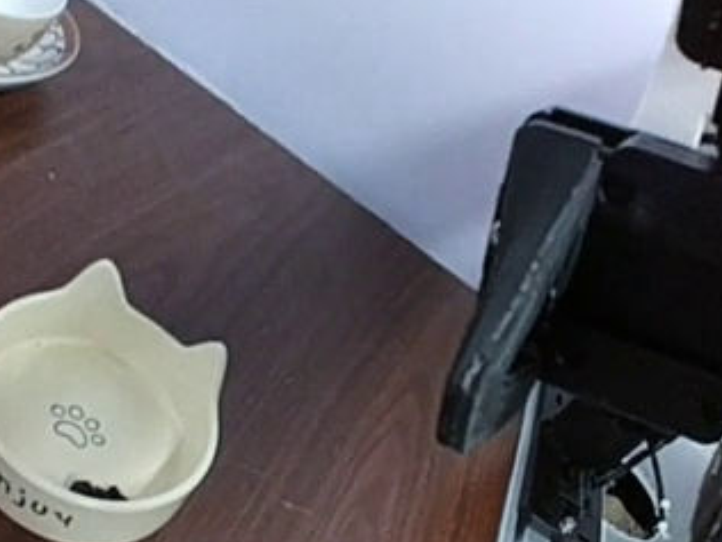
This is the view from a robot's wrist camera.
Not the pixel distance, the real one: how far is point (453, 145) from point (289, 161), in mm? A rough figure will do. 158
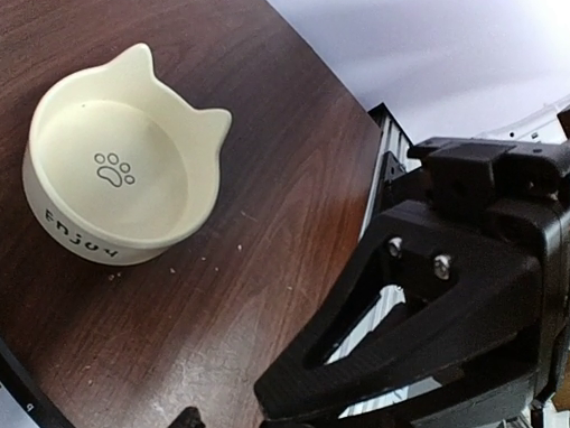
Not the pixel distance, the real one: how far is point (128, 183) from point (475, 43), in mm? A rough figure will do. 561
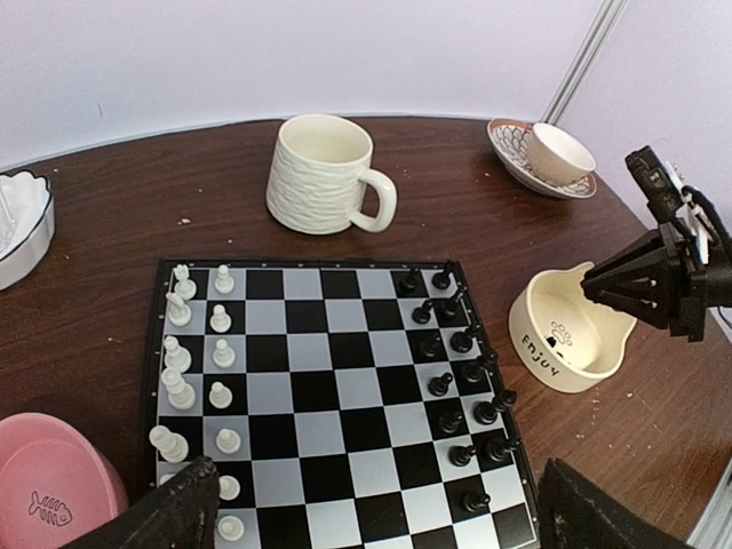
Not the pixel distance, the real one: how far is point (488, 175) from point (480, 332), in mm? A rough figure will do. 297
